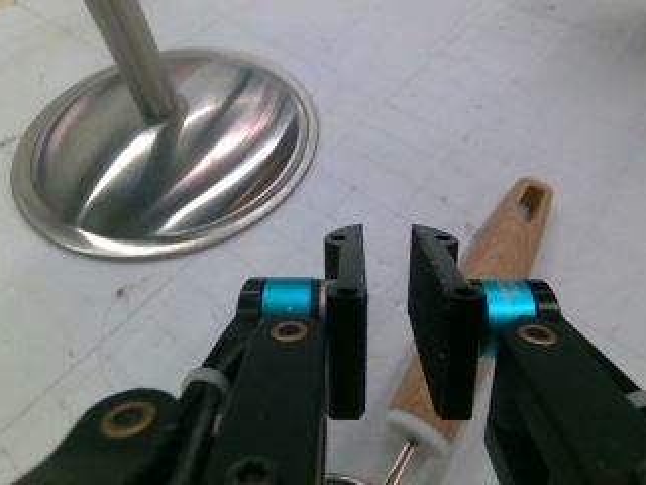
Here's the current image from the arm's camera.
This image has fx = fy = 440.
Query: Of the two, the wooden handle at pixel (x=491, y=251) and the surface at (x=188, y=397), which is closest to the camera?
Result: surface at (x=188, y=397)
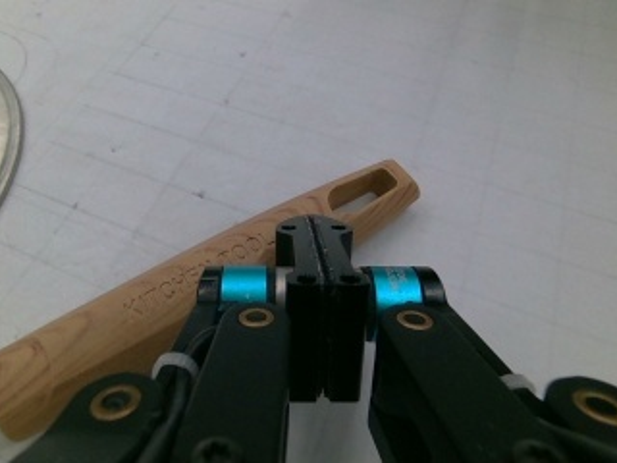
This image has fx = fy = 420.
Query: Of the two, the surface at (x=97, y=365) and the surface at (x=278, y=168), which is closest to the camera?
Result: surface at (x=97, y=365)
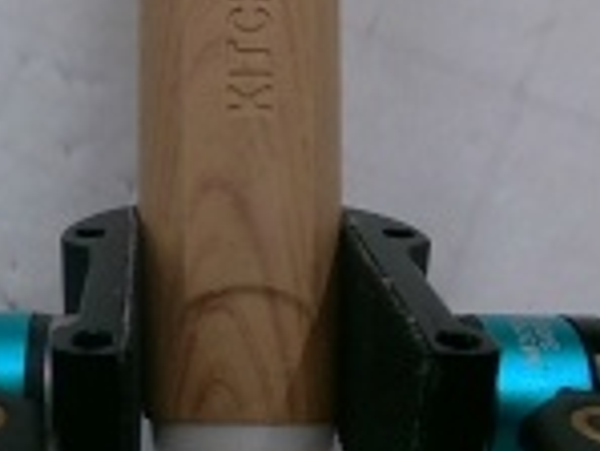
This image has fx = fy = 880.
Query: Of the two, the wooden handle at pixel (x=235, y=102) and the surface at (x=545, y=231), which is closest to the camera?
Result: wooden handle at pixel (x=235, y=102)
